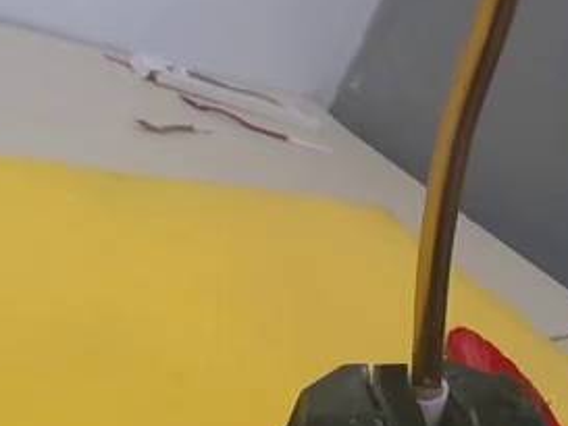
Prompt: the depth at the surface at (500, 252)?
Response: ~676 mm

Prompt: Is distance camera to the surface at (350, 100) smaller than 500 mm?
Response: No

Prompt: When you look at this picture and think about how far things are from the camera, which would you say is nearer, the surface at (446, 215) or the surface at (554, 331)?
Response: The surface at (446, 215)

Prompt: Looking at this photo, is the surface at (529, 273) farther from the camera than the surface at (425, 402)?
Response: Yes

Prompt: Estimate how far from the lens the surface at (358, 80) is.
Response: ~883 mm

